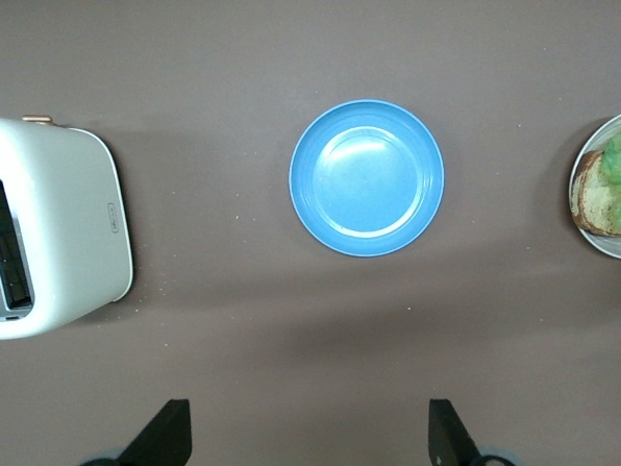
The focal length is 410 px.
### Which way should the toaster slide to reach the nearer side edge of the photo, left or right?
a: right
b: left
b

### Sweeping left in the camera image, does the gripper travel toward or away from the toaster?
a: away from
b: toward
b

